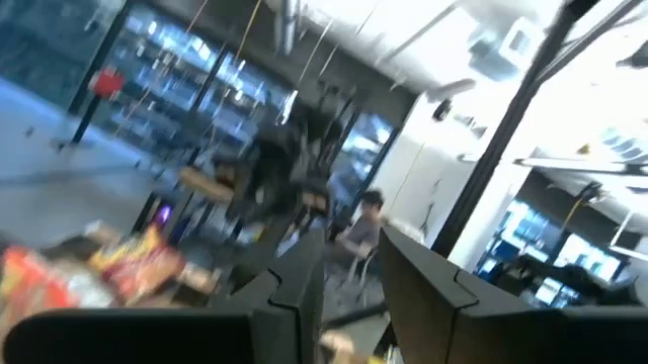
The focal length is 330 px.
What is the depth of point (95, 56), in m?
4.20
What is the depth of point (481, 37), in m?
2.96
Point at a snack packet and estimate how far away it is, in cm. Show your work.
Location: (138, 263)
Endpoints: (110, 282), (163, 243)
Span in pixels = √((163 - 110)² + (282 - 243)²) = 66 px
Actual span ≈ 11.4 cm
Depth = focal length · actual span / span in pixels = 330 · 11.4 / 66 = 57.0 cm
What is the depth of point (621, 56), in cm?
234.8
